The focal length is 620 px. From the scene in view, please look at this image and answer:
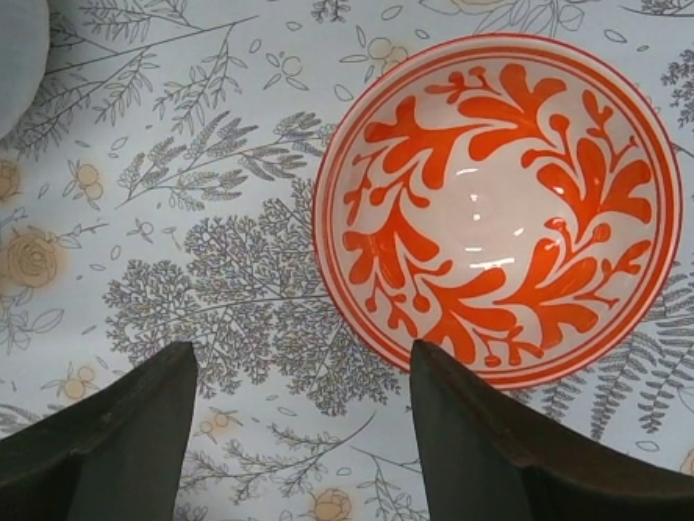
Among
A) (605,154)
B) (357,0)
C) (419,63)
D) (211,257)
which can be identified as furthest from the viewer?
(211,257)

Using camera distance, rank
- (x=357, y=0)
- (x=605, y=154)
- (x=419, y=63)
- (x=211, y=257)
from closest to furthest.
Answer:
(x=419, y=63)
(x=605, y=154)
(x=357, y=0)
(x=211, y=257)

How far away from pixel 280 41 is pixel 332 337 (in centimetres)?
12.8

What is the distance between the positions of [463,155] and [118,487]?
0.185m

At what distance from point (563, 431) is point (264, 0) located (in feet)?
0.710

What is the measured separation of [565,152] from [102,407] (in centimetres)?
18.5

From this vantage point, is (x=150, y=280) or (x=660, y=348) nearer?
(x=660, y=348)

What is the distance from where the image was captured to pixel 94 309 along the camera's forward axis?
0.287 meters

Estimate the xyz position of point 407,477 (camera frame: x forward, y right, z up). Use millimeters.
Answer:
(284, 28, -101)

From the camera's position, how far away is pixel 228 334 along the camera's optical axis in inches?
11.05

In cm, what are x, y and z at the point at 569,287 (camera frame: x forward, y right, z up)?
(22.6, 8.0, -1.0)

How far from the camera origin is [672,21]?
9.27 inches

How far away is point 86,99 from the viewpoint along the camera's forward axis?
26.7cm

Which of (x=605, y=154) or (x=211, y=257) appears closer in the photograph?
(x=605, y=154)

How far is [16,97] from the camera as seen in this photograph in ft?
0.740

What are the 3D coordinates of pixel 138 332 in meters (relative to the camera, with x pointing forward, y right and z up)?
(0.286, -0.100, -0.034)

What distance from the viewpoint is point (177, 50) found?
0.259 metres

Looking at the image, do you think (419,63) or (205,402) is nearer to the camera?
(419,63)

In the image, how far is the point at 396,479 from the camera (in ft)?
0.935

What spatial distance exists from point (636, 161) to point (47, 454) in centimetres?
18.7

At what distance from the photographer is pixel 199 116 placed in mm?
263

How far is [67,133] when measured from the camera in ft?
0.890
